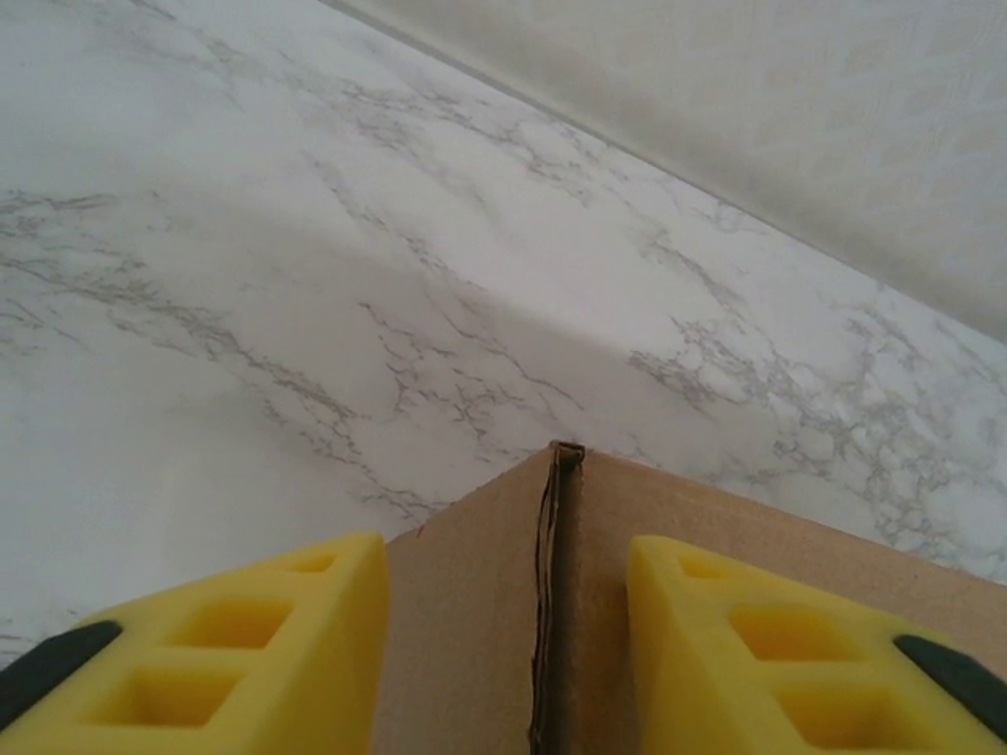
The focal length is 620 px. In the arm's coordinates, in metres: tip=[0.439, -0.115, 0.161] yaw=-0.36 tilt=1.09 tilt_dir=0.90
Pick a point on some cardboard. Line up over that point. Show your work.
Cardboard: at (509, 656)
Where the gripper would land: (291, 635)
Gap right in the picture ≈ 0.006 m
Gap up in the picture ≈ -0.012 m
Picture right, in the arm's axes = (cos(yaw), sin(yaw)) = (cos(-0.36), sin(-0.36)) = (0.936, -0.352)
Picture up, in the arm's axes = (-sin(yaw), cos(yaw)) = (0.352, 0.936)
Move = gap right * picture right + gap up * picture up = 0.006 * (0.936, -0.352) + (-0.012) * (0.352, 0.936) = (0.001, -0.013) m
New position = tip + move = (0.439, -0.115) + (0.001, -0.013) = (0.440, -0.128) m
Distance to move = sqrt(0.001^2 + (-0.013)^2) = 0.013 m
Lined up before the move (within 0.02 m)? 0.013 < 0.02, so yes
